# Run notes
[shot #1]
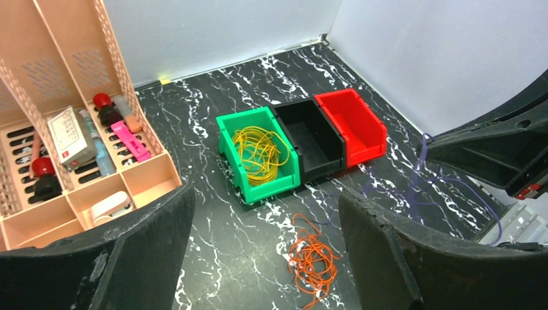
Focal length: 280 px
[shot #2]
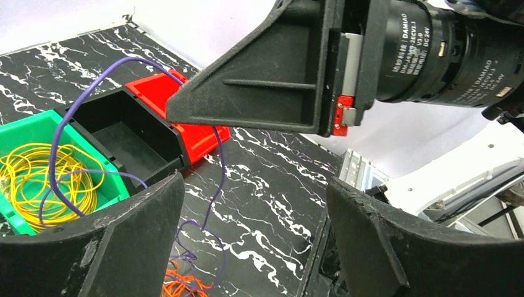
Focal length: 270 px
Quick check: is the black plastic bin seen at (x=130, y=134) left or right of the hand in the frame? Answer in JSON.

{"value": "left"}

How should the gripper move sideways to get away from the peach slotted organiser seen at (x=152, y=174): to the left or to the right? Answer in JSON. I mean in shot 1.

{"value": "right"}

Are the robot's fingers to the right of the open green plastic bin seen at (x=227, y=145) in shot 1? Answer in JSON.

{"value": true}

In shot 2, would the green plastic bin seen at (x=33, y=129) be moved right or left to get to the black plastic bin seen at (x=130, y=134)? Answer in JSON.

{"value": "right"}

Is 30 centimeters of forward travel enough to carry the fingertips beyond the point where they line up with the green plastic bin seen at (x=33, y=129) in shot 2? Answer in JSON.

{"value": true}

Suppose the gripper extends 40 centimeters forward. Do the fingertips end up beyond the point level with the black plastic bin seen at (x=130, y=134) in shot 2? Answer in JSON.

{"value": true}

